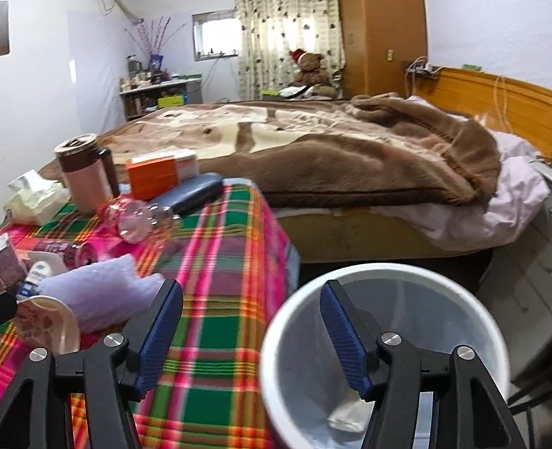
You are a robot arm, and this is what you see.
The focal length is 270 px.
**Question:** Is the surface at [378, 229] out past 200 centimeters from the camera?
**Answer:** No

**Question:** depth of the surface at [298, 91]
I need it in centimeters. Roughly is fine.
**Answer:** About 220 centimeters

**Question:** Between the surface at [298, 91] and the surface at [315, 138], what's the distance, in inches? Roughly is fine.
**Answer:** About 67 inches

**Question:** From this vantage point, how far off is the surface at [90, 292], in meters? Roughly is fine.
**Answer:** About 0.20 meters

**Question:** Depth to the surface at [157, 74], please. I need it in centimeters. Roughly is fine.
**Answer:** About 217 centimeters

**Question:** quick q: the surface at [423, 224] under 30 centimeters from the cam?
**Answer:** No

